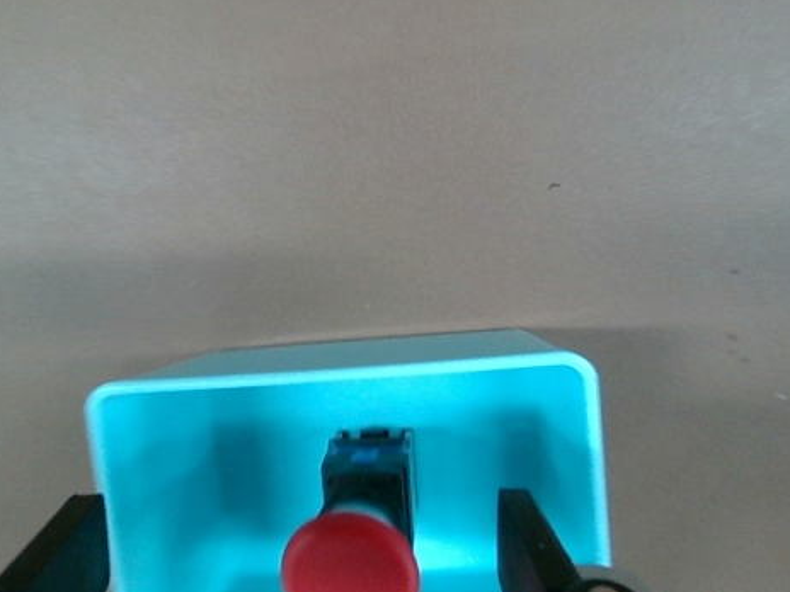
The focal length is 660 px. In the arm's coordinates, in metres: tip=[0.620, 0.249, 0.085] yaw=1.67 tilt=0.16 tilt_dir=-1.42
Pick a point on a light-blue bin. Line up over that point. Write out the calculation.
Light-blue bin: at (208, 444)
Going straight down, the gripper lands at: (359, 396)
Offset right in the image ≈ -0.059 m
Offset up in the image ≈ -0.018 m
Image right, in the arm's axes = (cos(yaw), sin(yaw)) = (cos(1.67), sin(1.67)) = (-0.099, 0.995)
Image up, in the arm's axes = (-sin(yaw), cos(yaw)) = (-0.995, -0.099)
Move = offset right * image right + offset up * image up = -0.059 * (-0.099, 0.995) + (-0.018) * (-0.995, -0.099) = (0.024, -0.057) m
Goal = tip + move = (0.620, 0.249) + (0.024, -0.057) = (0.644, 0.192) m
Length of the move = sqrt(0.024^2 + (-0.057)^2) = 0.062 m
Lined up to begin with (within 0.02 m)? 0.062 >= 0.02, so no
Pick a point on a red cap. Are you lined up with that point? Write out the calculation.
Red cap: at (351, 580)
Going straight down, the gripper lands at: (359, 396)
Offset right in the image ≈ 0.008 m
Offset up in the image ≈ -0.027 m
Image right, in the arm's axes = (cos(yaw), sin(yaw)) = (cos(1.67), sin(1.67)) = (-0.099, 0.995)
Image up, in the arm's axes = (-sin(yaw), cos(yaw)) = (-0.995, -0.099)
Move = offset right * image right + offset up * image up = 0.008 * (-0.099, 0.995) + (-0.027) * (-0.995, -0.099) = (0.026, 0.011) m
Goal = tip + move = (0.620, 0.249) + (0.026, 0.011) = (0.646, 0.260) m
Length of the move = sqrt(0.026^2 + 0.011^2) = 0.028 m
Lined up (within 0.02 m)? 0.028 >= 0.02, so no
